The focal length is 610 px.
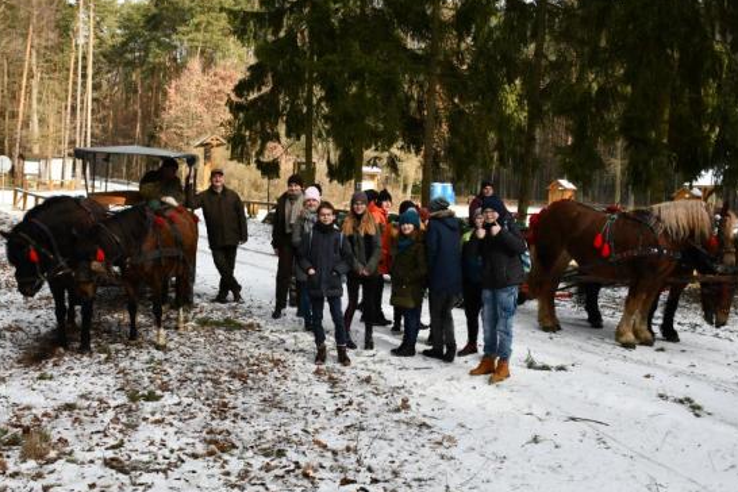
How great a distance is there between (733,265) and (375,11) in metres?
11.8

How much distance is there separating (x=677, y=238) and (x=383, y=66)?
8.88 meters

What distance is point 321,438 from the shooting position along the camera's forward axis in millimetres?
4788

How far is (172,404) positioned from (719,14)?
1215 cm

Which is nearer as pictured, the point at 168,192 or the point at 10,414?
the point at 10,414

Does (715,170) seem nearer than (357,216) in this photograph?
No

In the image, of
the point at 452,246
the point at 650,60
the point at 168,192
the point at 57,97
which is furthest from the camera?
the point at 57,97

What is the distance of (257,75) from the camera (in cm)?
1925

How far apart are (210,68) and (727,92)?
42059mm

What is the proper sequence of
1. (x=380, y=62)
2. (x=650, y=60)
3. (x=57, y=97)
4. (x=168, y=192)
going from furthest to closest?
1. (x=57, y=97)
2. (x=380, y=62)
3. (x=650, y=60)
4. (x=168, y=192)

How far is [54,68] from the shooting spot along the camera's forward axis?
1991 inches

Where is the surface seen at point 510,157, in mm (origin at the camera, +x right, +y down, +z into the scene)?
(3860, -2428, 16528)

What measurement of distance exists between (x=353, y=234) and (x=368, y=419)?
282 cm

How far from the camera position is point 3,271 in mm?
10657

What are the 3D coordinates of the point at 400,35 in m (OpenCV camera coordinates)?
(0.88, -5.82, 16.57)

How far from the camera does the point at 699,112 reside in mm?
12328

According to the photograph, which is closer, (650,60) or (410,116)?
(650,60)

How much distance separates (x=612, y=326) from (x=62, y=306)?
24.9ft

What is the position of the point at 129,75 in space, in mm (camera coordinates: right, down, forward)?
(-24375, -17387, 60753)

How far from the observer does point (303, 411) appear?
17.4ft

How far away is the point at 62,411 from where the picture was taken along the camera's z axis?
4.85 m

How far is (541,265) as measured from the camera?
29.8 ft

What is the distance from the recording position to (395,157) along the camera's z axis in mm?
18538
